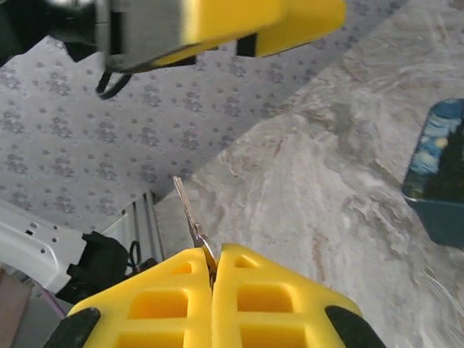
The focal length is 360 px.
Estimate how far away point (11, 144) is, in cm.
69.2
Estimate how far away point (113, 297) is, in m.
0.068
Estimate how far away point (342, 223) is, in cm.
43.4
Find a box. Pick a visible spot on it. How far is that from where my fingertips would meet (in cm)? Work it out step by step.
Where the fingertips would meet: at (211, 266), depth: about 9.3 cm
Box: at (452, 186), depth: about 30.1 cm
Forward = object depth - fingertip depth = 30.1 - 9.3 = 20.8 cm
Right of the fingertips: about 20.5 cm
Down from the fingertips: about 1.3 cm
Total distance = sqrt(forward^2 + right^2 + down^2) = sqrt(20.8^2 + 20.5^2 + 1.3^2) = 29.2 cm
